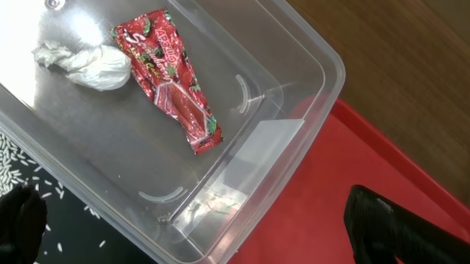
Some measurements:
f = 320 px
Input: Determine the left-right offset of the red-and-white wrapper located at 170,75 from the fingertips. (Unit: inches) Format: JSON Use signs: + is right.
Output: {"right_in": -1}
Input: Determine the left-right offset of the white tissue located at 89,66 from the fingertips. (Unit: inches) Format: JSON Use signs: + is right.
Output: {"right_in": -3}
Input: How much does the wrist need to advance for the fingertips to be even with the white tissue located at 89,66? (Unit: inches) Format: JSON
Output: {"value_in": 6}
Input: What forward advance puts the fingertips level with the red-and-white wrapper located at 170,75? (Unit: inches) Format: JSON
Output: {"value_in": 7}
